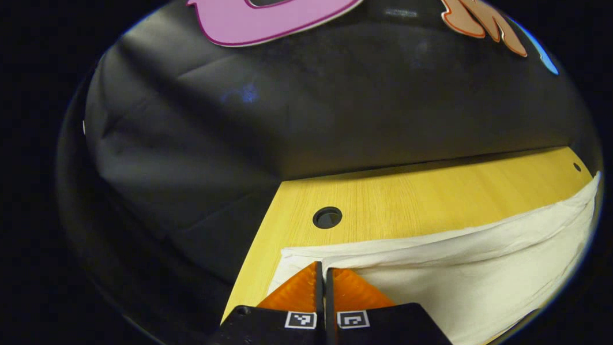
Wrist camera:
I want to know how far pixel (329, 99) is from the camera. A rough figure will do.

24 centimeters

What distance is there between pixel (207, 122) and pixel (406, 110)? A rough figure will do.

34 centimeters

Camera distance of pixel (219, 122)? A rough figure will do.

30 centimeters

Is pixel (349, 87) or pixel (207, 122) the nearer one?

Pixel (349, 87)

